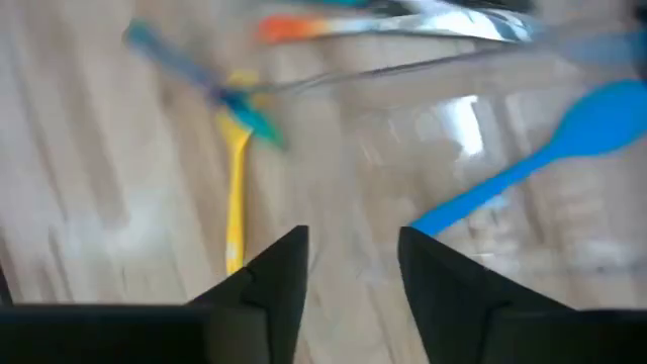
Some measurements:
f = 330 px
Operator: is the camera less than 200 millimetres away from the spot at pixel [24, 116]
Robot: no
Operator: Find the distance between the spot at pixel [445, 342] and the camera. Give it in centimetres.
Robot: 7.4
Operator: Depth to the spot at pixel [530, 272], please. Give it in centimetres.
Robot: 26.2
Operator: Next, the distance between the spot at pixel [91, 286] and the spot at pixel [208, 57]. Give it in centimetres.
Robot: 31.3
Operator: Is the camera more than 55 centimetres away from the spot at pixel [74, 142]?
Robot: no
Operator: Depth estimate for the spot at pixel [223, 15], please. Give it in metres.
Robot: 0.319
